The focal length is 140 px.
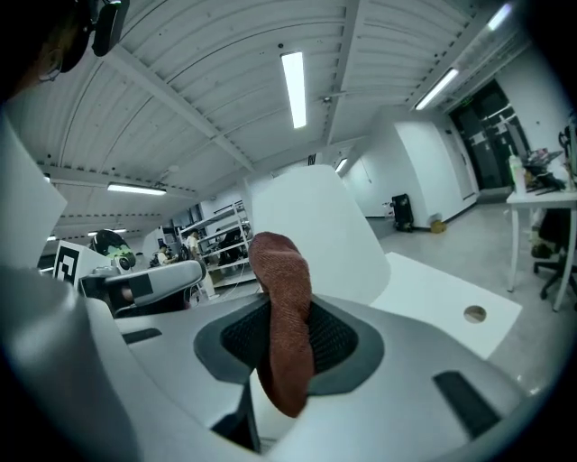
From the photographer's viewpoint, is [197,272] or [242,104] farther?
[242,104]

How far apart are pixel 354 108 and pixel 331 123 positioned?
0.62 meters

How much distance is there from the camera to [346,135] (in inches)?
122.32

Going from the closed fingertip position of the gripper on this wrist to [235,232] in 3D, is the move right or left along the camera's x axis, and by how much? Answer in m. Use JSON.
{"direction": "left", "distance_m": 1.434}

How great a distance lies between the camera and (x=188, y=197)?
3.30 meters

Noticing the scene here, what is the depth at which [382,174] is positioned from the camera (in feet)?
10.25

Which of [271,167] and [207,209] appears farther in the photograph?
[207,209]

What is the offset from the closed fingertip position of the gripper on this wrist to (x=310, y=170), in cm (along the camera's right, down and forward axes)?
(3.3, -12.5, 6.1)

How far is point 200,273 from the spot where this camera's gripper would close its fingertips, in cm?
9.9

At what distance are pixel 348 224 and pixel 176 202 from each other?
494.5 cm

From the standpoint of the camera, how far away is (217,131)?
1.80 m

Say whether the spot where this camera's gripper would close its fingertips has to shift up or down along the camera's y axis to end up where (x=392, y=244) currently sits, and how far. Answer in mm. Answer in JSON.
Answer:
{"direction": "down", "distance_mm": 358}

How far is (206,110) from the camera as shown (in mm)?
1366

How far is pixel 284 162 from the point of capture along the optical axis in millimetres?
3330

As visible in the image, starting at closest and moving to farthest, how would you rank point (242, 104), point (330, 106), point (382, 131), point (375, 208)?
1. point (242, 104)
2. point (330, 106)
3. point (382, 131)
4. point (375, 208)

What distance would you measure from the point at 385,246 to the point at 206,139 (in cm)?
406.4

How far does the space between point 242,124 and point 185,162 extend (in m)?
1.46

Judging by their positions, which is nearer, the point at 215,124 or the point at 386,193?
the point at 215,124

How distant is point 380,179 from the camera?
327.1 cm

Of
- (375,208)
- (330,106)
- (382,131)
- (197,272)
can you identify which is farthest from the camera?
(375,208)

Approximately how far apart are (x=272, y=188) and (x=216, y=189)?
4039mm

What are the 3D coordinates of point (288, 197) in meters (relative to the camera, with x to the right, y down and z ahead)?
(-0.003, -0.035, 0.163)

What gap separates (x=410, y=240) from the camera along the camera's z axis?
2.25m

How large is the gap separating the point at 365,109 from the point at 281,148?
2.13 metres

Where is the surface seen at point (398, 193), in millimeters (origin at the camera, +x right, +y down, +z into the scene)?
(2653, -793, 2796)

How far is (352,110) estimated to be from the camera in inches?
84.90

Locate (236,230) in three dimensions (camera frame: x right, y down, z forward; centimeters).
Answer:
(-141.9, 12.8, 344.1)
